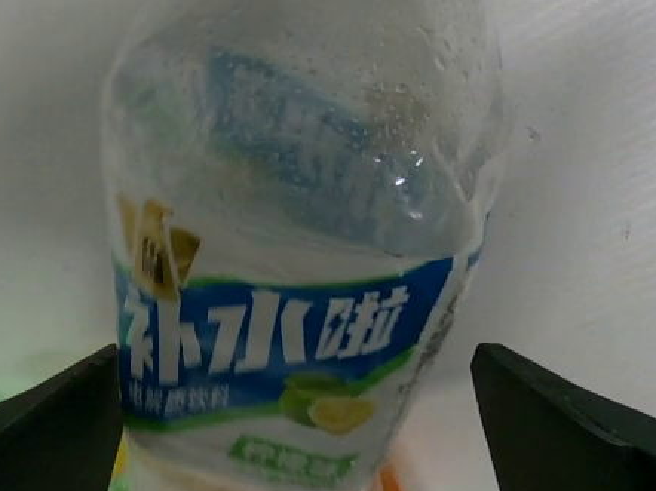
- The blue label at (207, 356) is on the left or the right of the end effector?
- My answer: left.
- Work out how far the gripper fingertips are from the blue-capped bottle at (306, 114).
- Looks like 8.1 cm.
